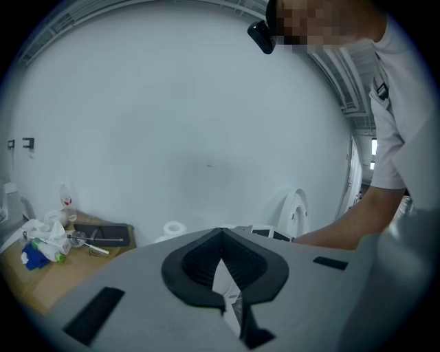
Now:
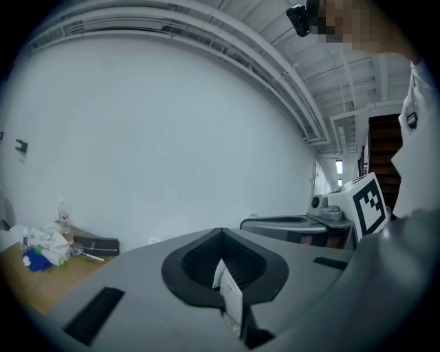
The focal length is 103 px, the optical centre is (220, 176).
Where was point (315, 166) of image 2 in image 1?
[351, 141]
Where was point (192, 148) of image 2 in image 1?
[221, 98]
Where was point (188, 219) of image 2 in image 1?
[218, 195]
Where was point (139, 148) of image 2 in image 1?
[150, 102]
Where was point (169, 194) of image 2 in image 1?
[193, 161]
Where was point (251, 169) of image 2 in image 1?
[295, 133]
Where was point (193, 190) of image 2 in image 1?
[226, 155]
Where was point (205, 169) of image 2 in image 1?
[241, 127]
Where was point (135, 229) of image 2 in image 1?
[149, 210]
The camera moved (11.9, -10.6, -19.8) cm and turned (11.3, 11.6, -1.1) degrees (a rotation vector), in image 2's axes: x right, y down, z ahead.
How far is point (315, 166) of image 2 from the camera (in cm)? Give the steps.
Same point in image 1: (351, 141)
Lens distortion: too large to triangulate
Depth by eye ≈ 220.6 cm
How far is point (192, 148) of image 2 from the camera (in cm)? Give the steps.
Same point in image 1: (221, 98)
Lens distortion: too large to triangulate
Depth by eye ≈ 73.6 cm
